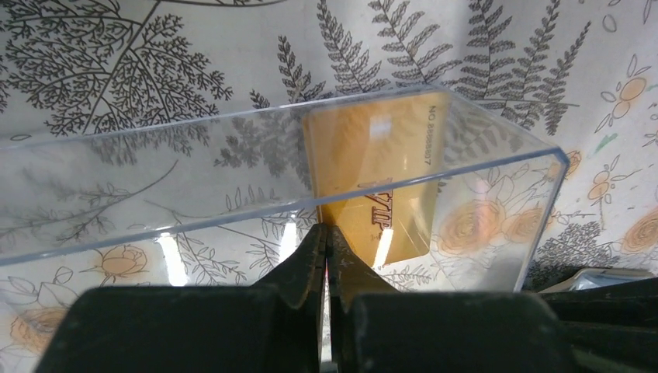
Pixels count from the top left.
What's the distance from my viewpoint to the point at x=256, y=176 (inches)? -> 5.3
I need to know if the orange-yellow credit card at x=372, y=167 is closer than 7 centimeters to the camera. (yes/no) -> No
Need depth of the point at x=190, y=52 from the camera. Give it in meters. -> 0.107
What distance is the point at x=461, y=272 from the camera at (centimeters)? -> 20.5
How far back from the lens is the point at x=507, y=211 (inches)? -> 7.3
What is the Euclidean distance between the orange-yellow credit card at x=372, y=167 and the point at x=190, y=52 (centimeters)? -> 7.9
